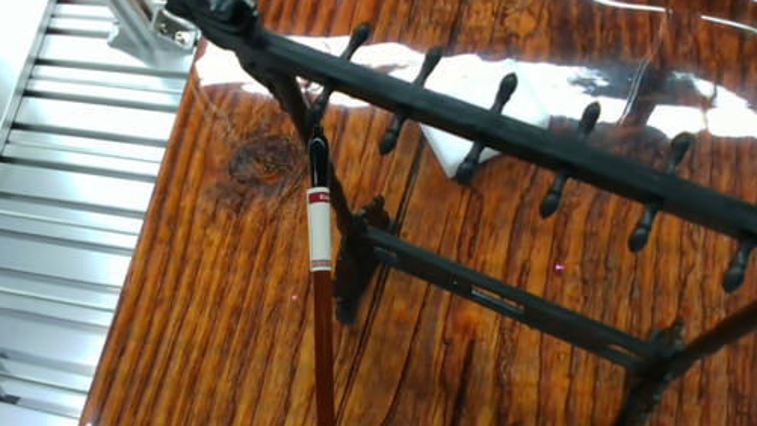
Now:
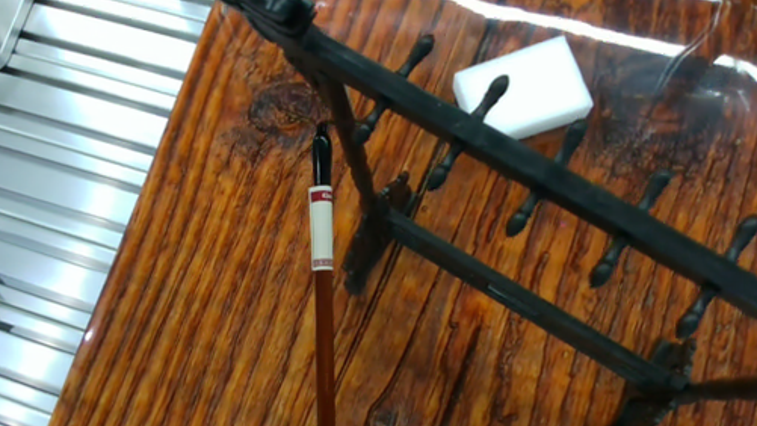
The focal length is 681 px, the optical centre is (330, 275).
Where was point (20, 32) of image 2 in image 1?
[12, 123]
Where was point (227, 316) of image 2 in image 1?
[225, 360]
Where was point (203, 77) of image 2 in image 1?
[184, 142]
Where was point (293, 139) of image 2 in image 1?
[274, 187]
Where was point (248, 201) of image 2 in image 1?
[236, 249]
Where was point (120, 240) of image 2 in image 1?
[117, 302]
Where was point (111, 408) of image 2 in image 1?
out of view
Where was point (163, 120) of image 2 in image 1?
[151, 185]
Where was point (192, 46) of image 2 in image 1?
[172, 116]
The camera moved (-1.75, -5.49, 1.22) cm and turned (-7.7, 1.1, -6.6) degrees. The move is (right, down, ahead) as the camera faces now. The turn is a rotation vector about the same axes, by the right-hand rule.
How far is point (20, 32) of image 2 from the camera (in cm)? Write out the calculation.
In image 1: (12, 123)
Lens distortion: small
With the camera's turn undone = (12, 123) rotated by (7.7, -1.1, 6.6) degrees = (7, -17)
Parallax in y = -17 - 32 = -49 px
Pixels from centre = -17 - 275 = -292 px
Depth = (focal length * move down - pixels from centre * move ahead) / parallax = (681 * (-5.49) - (-292) * 1.22) / (-49) = (-3738.69 - (-356.24)) / (-49) = -3382.45 / (-49) = 69.0 cm
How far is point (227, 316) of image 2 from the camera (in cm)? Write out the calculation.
In image 1: (225, 360)
Lens distortion: small
With the camera's turn undone = (225, 360) rotated by (7.7, -1.1, 6.6) degrees = (209, 255)
Parallax in y = 255 - 316 = -61 px
Pixels from centre = 255 - 275 = -20 px
Depth = (focal length * move down - pixels from centre * move ahead) / parallax = (681 * (-5.49) - (-20) * 1.22) / (-61) = (-3738.69 - (-24.4)) / (-61) = -3714.29 / (-61) = 60.9 cm
